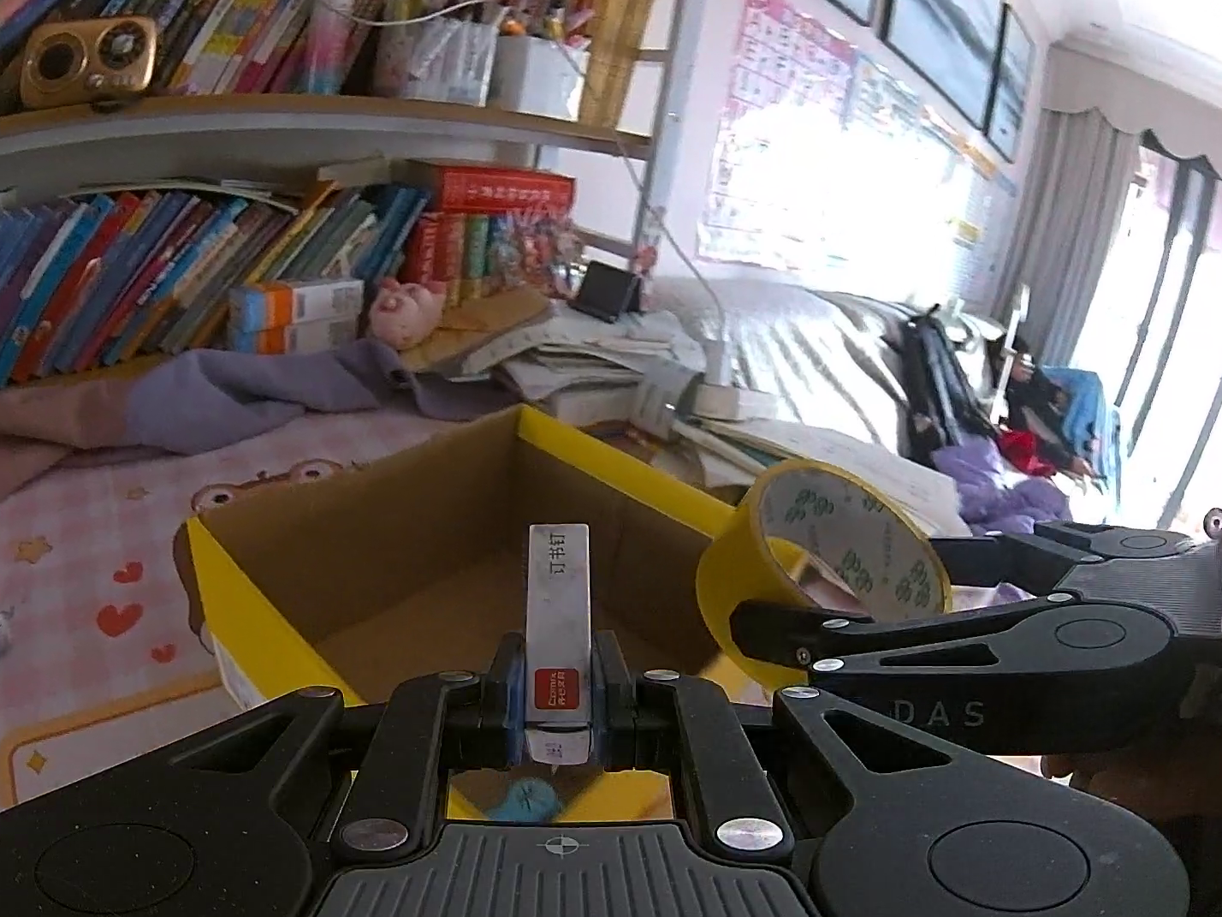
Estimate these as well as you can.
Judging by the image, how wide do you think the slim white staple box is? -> 1.4 centimetres
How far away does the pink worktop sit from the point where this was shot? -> 38.5 centimetres
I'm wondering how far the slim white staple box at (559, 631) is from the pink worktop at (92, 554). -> 43.4 centimetres
